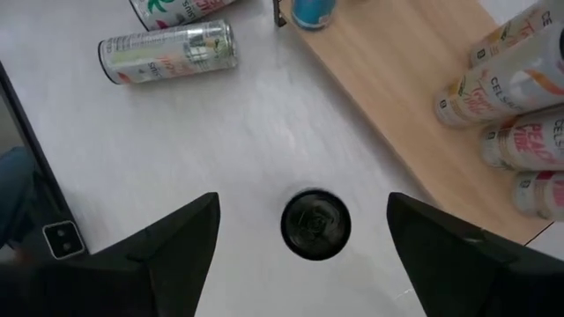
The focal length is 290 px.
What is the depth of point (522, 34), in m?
0.27
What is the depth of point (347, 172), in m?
0.38
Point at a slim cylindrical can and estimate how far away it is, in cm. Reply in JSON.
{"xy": [509, 87], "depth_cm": 22.5}
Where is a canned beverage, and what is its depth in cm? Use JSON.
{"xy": [187, 49], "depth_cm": 33.7}
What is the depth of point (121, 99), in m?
0.39
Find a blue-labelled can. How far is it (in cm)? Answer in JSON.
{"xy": [318, 16], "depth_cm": 31.0}
